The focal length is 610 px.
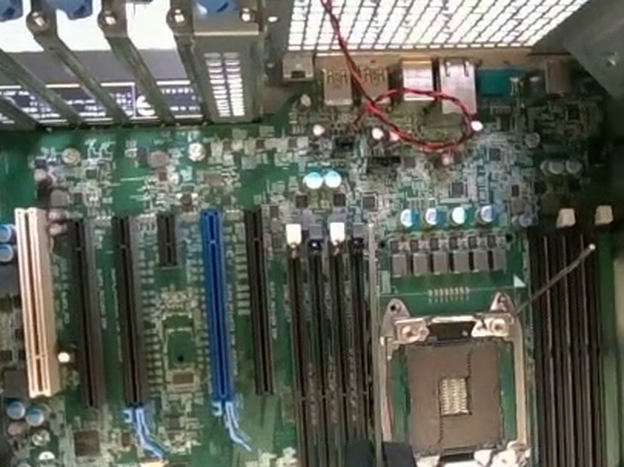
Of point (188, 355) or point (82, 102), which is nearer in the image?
point (82, 102)

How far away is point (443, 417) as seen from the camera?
30.2cm

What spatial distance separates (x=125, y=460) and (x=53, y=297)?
8.7 centimetres

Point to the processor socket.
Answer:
(452,394)

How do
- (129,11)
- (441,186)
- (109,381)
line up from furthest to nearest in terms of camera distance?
1. (441,186)
2. (109,381)
3. (129,11)

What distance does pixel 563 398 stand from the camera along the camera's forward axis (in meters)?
0.309

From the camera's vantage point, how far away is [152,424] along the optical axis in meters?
0.292

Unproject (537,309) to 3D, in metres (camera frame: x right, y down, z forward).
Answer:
(0.117, 0.040, 0.308)

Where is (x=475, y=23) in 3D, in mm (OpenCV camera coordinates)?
(66, -84, 250)

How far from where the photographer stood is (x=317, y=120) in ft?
1.010

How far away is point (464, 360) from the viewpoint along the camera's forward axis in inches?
12.01

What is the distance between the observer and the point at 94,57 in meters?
0.212

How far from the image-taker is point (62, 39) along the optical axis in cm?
19.9

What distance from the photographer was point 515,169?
1.037 ft

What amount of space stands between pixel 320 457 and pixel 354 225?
0.117 metres

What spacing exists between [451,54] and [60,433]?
0.845 feet

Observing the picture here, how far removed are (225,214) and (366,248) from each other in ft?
0.237

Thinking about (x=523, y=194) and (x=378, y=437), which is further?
(x=523, y=194)
